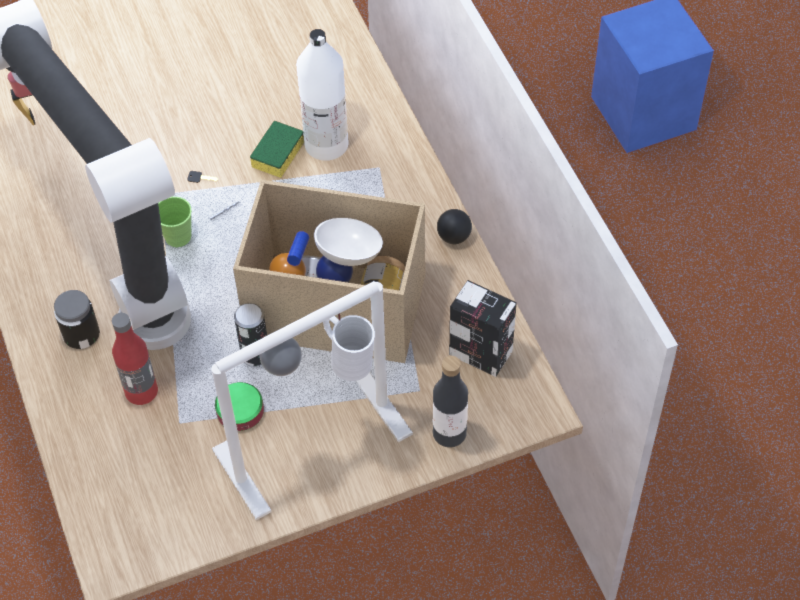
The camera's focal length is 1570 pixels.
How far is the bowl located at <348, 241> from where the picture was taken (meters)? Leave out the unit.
2.82

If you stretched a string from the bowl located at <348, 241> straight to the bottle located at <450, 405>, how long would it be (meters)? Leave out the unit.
0.38

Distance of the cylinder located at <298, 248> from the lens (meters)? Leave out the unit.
2.78

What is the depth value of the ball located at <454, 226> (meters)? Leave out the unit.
2.95

